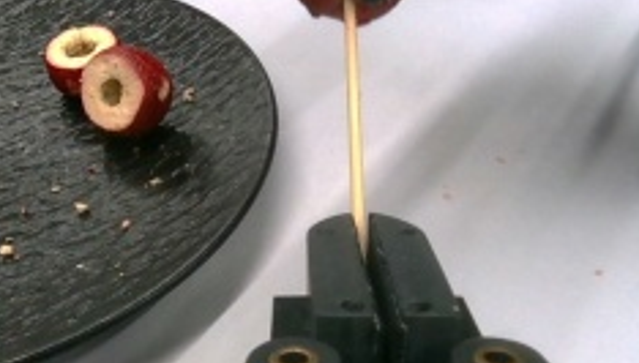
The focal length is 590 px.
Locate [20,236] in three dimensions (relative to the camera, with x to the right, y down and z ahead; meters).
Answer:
(-0.093, 0.017, 0.180)

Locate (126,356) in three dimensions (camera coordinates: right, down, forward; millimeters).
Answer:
(-55, 50, 163)

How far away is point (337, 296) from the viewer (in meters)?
0.081

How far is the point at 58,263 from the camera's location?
6.69 inches

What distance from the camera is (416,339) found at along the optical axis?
7.4 centimetres

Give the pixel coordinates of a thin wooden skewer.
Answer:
(350, 110)

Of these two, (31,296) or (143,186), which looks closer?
(31,296)

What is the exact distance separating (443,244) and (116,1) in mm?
181

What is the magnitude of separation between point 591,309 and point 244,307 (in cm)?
10.8

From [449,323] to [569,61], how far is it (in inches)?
9.95

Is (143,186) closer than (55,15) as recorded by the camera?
Yes

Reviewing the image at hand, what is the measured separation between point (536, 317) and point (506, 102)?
11.4cm

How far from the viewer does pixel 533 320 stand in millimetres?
180

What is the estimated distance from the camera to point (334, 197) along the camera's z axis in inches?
8.48

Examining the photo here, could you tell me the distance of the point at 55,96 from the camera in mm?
234

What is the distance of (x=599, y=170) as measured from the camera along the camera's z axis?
234mm

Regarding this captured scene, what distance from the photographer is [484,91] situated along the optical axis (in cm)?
27.1

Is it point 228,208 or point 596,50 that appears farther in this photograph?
point 596,50
